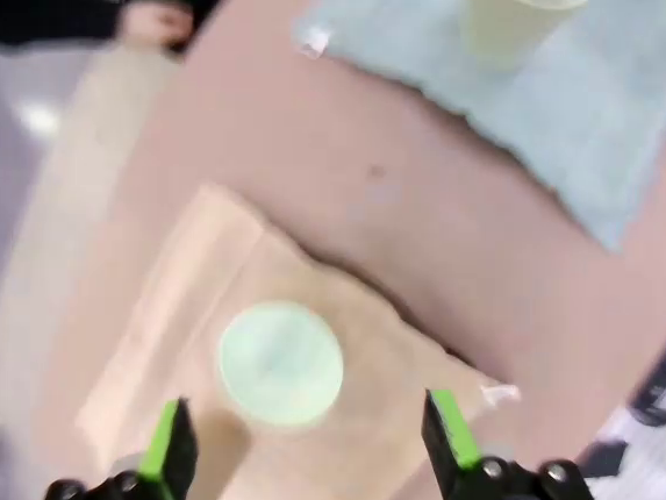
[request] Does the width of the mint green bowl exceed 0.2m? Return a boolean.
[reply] False
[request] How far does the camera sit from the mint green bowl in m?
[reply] It's 0.369m away.
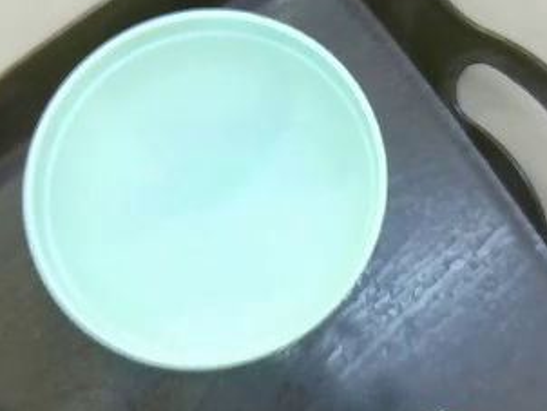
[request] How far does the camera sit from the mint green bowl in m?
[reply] It's 0.213m away.
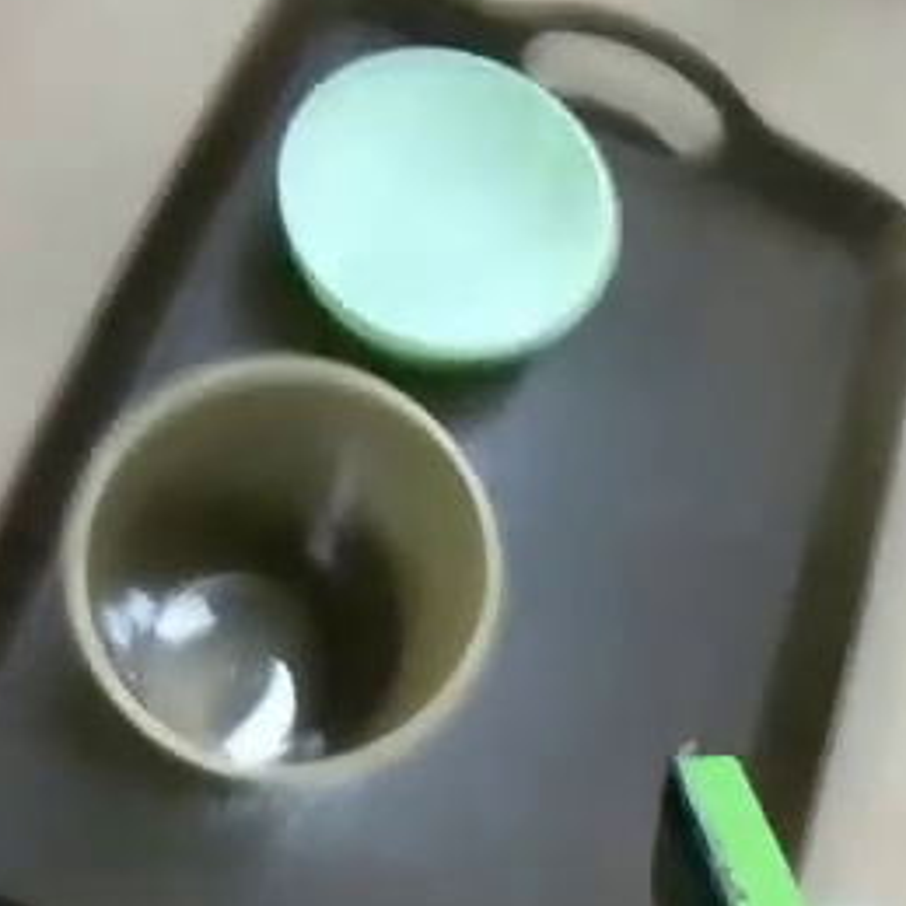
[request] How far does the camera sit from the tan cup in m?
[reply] It's 0.409m away.
